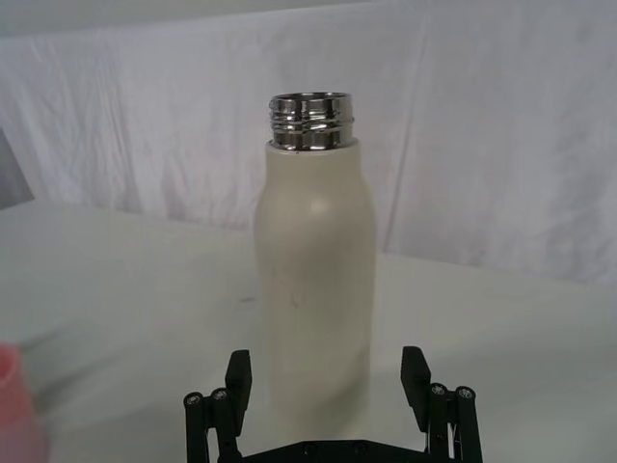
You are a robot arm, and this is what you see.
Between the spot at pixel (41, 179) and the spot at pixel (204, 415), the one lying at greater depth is the spot at pixel (41, 179).
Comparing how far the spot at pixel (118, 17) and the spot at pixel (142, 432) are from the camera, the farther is the spot at pixel (118, 17).
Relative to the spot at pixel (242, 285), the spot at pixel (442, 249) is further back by 8 centimeters.
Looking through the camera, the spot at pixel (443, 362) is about 33 centimeters away.
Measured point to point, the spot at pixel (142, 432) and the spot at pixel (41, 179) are 79 centimeters apart.
